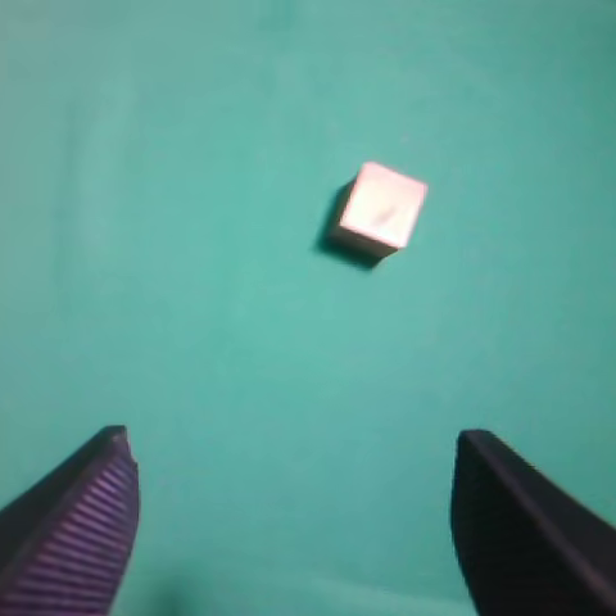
Would the cube make it through a 5.8 centimetres-wide passage? Answer yes or no.
Answer:
yes
